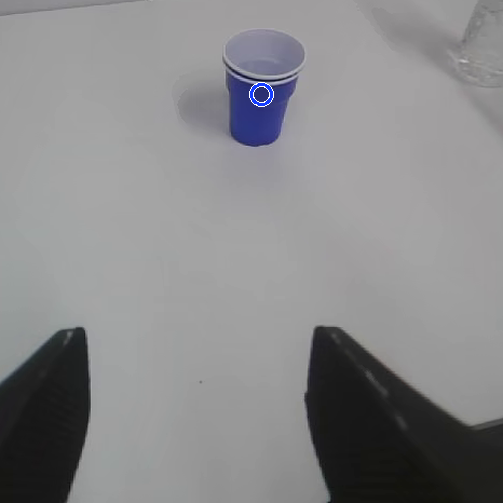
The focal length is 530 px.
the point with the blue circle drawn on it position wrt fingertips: 57 mm to the right / 16 mm up / 354 mm forward
